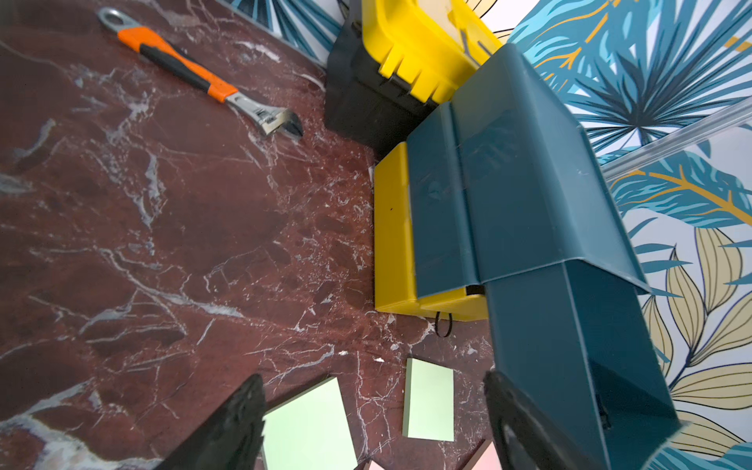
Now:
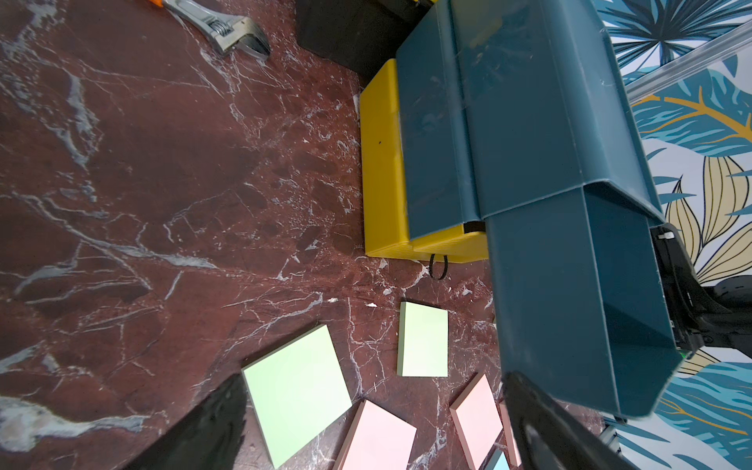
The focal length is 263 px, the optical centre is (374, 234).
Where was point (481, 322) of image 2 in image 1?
hidden
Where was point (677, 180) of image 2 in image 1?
[672, 248]
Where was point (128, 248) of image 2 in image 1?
[173, 296]
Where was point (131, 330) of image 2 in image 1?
[165, 372]
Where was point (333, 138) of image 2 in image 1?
[350, 203]
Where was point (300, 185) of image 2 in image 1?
[320, 244]
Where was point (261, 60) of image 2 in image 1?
[295, 140]
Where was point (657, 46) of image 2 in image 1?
[635, 130]
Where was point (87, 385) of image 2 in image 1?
[121, 424]
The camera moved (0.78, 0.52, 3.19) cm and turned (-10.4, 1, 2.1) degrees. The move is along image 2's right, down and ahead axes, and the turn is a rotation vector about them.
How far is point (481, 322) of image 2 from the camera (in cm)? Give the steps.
Same point in image 1: hidden, so can't triangulate
Depth by eye: about 41.8 cm
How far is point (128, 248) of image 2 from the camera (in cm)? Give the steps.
Same point in image 1: (173, 296)
Lens distortion: small
Corrected for the turn = (173, 296) rotated by (10.4, -1, -2.1) degrees = (173, 255)
Shift in x = 173 - 128 = 45 px
Pixels from centre = 173 - 374 = -201 px
Depth = (focal length * move right - pixels from centre * move ahead) / shift = (263 * 0.78 - (-201) * 3.19) / 45 = (205.14 - (-641.19)) / 45 = 846.33 / 45 = 18.8 cm
